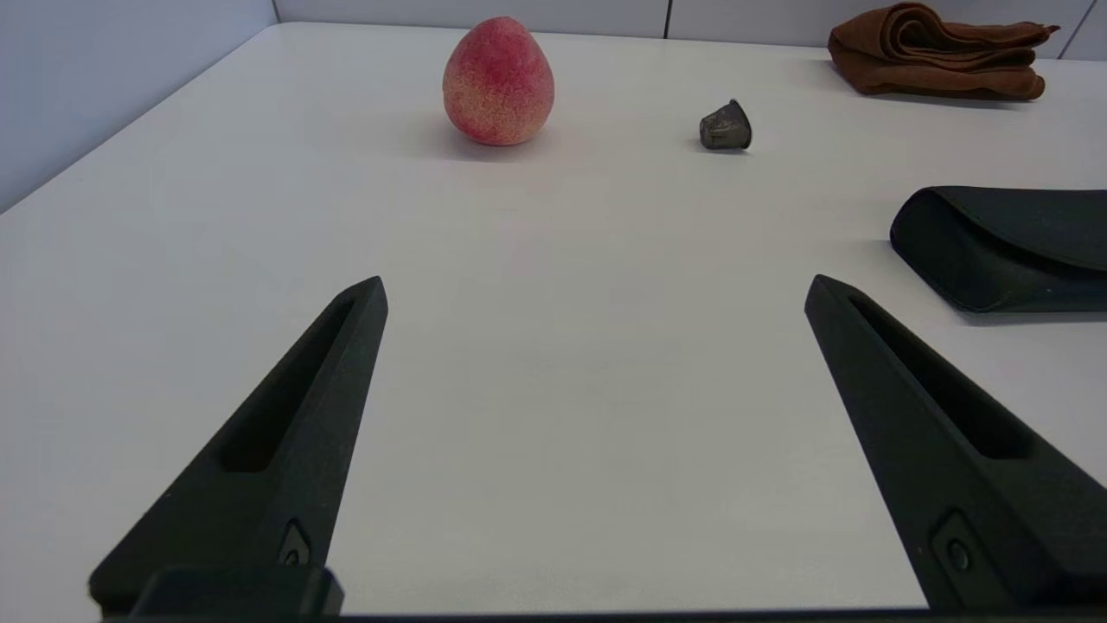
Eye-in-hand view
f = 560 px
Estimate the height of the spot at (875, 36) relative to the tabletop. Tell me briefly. It's 1.7 inches up.
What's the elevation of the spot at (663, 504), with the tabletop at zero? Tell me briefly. It's 0.0 inches up.
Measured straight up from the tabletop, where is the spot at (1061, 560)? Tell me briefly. Its height is 4.6 inches.
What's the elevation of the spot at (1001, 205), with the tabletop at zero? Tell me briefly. It's 1.3 inches up.
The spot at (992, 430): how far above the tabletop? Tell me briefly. It's 4.5 inches up.
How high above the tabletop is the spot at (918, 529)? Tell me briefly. It's 3.8 inches up.
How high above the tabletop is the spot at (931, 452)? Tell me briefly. It's 4.3 inches up.
